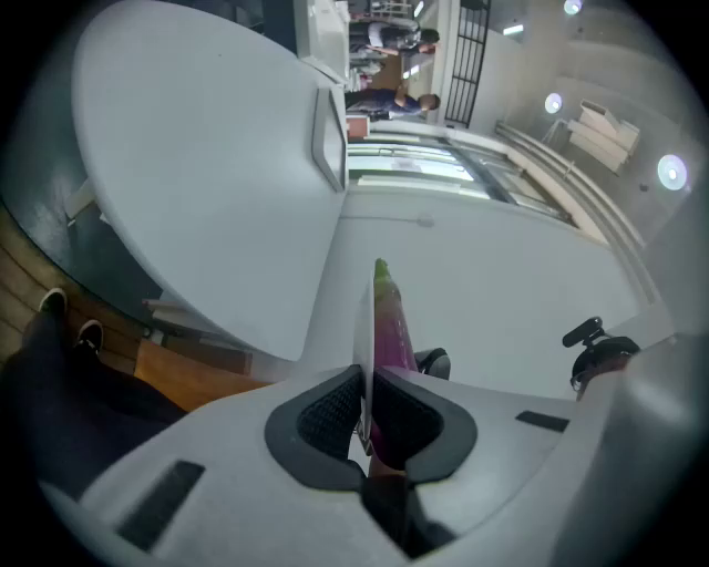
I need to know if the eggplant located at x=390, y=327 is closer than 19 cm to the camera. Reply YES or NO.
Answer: YES.
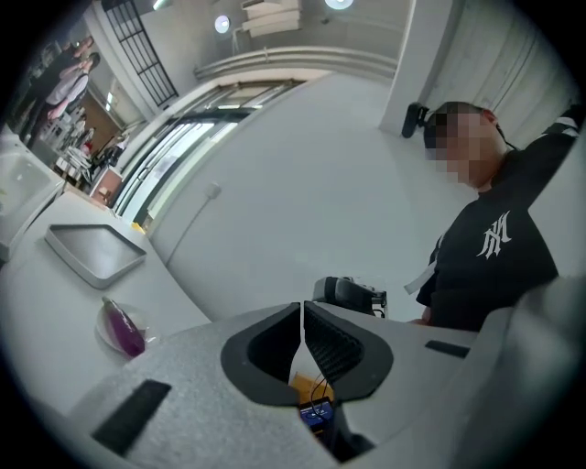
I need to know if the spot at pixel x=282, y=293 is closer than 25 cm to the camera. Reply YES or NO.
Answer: NO.
